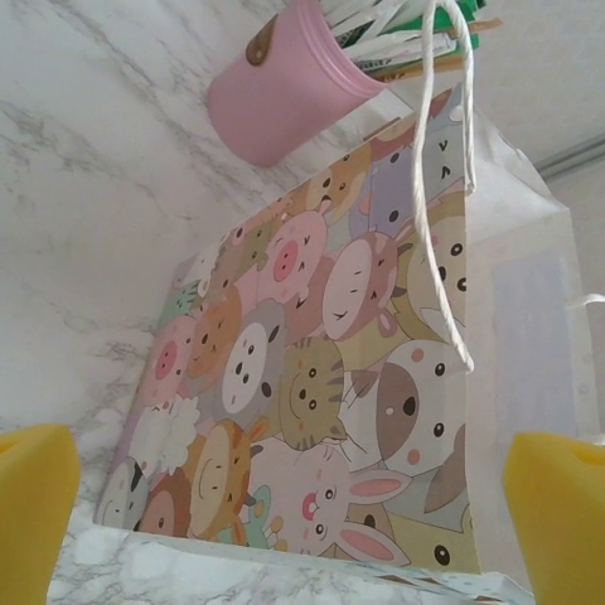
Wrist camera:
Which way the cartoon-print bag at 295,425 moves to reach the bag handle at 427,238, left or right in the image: right.
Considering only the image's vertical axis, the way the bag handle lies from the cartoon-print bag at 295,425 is up.
